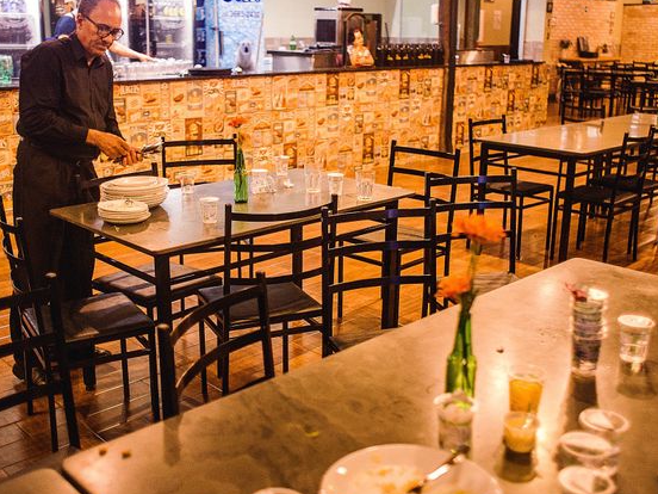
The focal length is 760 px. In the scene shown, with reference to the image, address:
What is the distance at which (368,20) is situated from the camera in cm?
904

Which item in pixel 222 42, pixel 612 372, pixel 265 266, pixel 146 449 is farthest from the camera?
pixel 222 42

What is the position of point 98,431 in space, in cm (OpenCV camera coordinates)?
(-94, 75, 310)

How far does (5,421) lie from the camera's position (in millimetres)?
3197

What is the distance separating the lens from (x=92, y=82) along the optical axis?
357 cm

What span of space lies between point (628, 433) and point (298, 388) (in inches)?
29.8

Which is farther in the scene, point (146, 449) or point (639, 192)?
point (639, 192)

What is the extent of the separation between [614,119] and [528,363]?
5.79 m

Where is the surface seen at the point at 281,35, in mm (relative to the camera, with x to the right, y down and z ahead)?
(-717, -3221, 11499)

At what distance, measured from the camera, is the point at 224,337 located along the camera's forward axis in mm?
2810

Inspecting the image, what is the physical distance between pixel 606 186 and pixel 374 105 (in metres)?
3.30

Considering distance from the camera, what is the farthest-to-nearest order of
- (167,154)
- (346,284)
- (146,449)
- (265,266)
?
(167,154)
(265,266)
(346,284)
(146,449)

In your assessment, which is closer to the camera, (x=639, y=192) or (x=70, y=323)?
(x=70, y=323)

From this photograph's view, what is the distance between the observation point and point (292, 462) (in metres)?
1.53

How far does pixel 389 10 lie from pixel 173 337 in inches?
482

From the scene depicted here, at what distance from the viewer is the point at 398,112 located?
8753 mm

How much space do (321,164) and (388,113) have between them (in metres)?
1.20

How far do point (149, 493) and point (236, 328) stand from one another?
1644 millimetres

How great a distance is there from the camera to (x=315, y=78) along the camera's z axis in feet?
25.1

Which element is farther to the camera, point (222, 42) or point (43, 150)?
point (222, 42)

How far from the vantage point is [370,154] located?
847 cm

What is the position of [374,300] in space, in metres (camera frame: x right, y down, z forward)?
(0.28, 0.33, 4.64)

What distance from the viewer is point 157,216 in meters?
3.33
